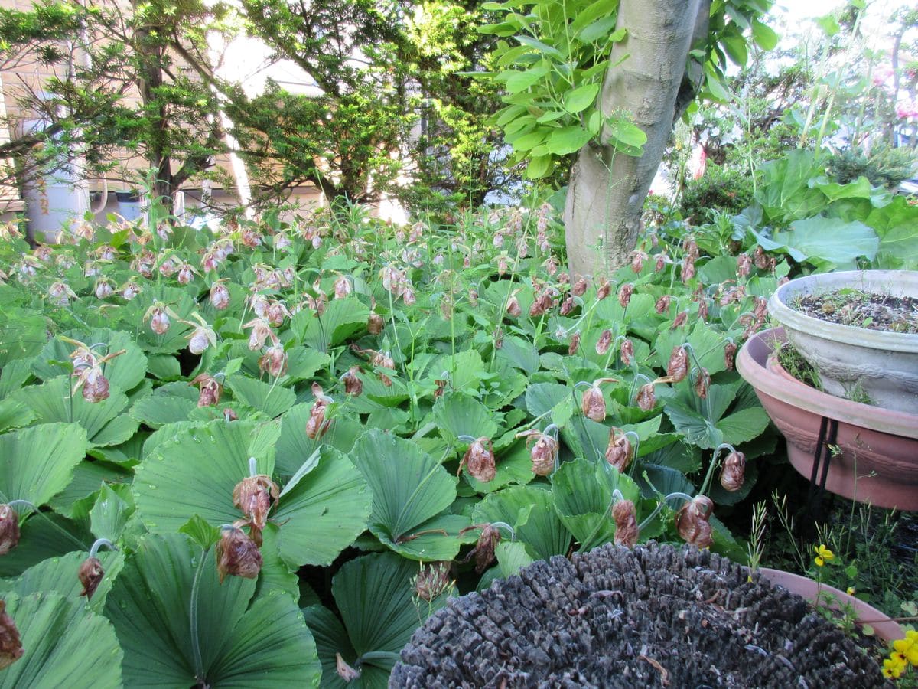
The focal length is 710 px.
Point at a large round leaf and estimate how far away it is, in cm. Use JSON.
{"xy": [200, 473], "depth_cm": 65.9}
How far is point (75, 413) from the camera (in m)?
0.868
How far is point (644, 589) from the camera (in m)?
0.555
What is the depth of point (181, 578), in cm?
57.0
